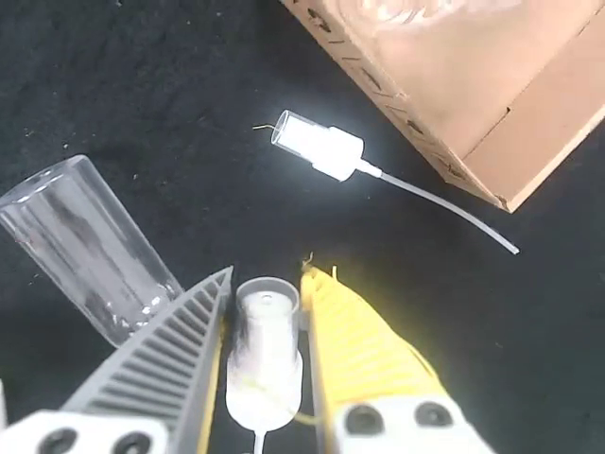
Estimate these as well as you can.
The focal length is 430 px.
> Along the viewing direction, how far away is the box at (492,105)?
24.4 cm or so.
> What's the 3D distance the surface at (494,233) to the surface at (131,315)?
Roughly 21.9 cm.
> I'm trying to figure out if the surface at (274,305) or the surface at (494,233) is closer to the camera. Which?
The surface at (274,305) is closer to the camera.
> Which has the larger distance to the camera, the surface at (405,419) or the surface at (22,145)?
The surface at (22,145).
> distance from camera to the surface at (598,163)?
Looks like 27.8 cm.
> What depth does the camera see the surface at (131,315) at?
The camera is 21.5 cm from the surface at (131,315).
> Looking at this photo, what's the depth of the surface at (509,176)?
Its depth is about 21.3 cm.
